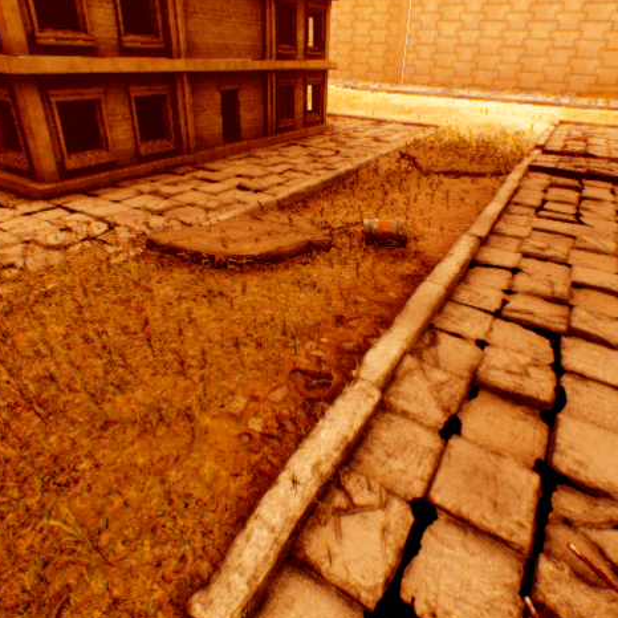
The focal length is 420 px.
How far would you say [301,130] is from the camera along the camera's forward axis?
20.1 m

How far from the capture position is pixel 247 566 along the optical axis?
3067mm

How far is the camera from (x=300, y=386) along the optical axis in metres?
4.47

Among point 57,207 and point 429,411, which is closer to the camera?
point 429,411

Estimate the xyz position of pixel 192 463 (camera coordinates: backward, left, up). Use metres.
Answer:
(-3.63, 0.93, -1.23)

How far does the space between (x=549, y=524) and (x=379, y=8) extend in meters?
48.2

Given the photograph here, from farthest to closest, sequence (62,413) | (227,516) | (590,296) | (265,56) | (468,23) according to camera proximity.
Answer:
1. (468,23)
2. (265,56)
3. (590,296)
4. (62,413)
5. (227,516)

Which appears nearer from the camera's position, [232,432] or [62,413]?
[232,432]

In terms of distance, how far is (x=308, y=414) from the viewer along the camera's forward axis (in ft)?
13.9

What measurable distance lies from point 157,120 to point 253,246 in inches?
415

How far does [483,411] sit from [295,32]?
1902 centimetres

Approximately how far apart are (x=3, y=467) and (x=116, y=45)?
12.2 meters

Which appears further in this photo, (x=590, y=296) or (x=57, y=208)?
(x=57, y=208)

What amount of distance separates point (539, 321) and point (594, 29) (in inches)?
1586

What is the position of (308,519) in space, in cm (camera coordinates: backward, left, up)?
(-346, 0, -159)

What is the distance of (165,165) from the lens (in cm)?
1397

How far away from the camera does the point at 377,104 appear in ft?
96.5

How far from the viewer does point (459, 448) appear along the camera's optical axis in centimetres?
404

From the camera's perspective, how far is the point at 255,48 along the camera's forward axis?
1618 centimetres

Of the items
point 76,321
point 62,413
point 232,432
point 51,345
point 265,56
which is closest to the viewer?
point 232,432

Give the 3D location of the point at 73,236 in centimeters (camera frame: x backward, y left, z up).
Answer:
(-900, 497, 157)

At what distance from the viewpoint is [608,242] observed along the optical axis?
827 centimetres

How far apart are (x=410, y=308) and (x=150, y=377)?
336 centimetres
